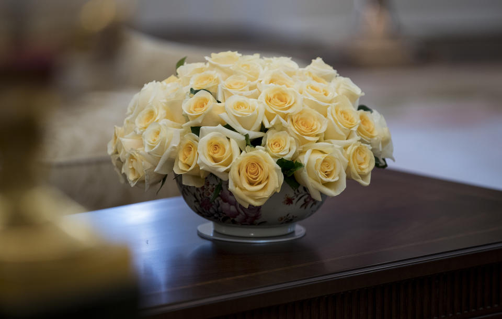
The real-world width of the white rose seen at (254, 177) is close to eight centimetres.
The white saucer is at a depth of one hundred forty-two centimetres.
